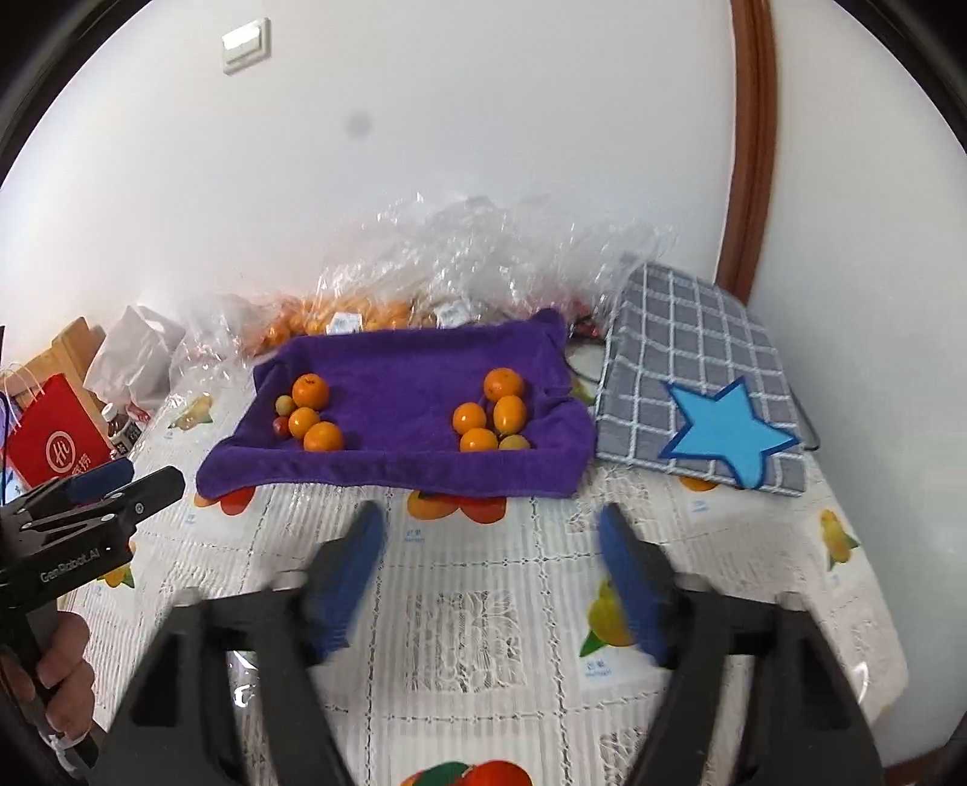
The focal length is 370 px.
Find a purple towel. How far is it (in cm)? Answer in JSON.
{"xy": [397, 386], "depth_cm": 41.8}
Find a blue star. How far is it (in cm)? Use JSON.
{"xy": [723, 427], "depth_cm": 32.6}
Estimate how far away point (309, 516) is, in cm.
29.2
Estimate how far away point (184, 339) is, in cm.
40.6
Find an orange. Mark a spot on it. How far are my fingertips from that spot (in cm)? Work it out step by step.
Where the fingertips would meet: at (493, 513), depth ≈ 12.9 cm
Orange: at (501, 383), depth ≈ 37.3 cm
Forward = object depth - fingertip depth = 37.3 - 12.9 = 24.4 cm
Right of the fingertips ≈ 1.0 cm
Down from the fingertips ≈ -6.3 cm
Straight-line distance = sqrt(forward^2 + right^2 + down^2) = sqrt(24.4^2 + 1.0^2 + (-6.3)^2) = 25.2 cm
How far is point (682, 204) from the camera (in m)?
0.495
